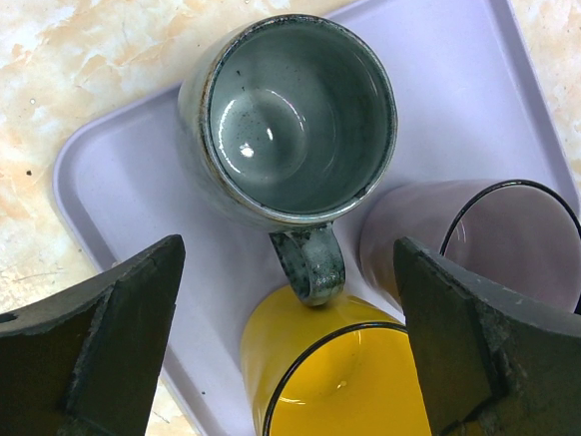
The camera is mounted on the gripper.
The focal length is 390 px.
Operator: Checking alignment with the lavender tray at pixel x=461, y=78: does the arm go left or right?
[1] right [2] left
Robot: [1] right
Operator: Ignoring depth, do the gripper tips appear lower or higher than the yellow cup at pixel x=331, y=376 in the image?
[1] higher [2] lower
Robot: [1] higher
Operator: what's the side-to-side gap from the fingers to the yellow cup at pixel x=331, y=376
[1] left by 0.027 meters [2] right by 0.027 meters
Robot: [2] right by 0.027 meters
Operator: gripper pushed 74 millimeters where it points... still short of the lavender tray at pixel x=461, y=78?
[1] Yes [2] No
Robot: [1] Yes
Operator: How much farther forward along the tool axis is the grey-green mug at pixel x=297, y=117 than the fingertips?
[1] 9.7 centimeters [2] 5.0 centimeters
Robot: [1] 9.7 centimeters
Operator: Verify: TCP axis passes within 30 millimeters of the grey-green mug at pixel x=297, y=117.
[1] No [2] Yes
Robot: [2] Yes
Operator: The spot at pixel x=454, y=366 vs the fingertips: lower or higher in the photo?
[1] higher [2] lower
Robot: [2] lower
